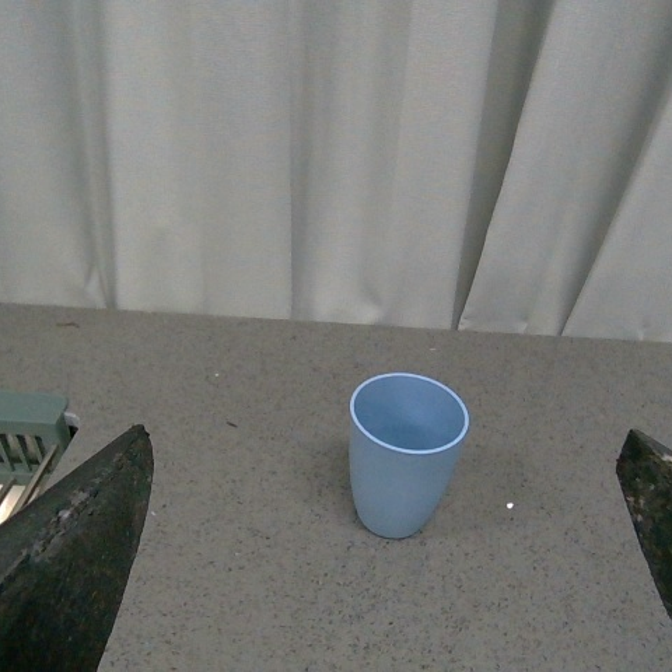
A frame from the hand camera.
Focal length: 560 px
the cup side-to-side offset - 2 inches to the right.
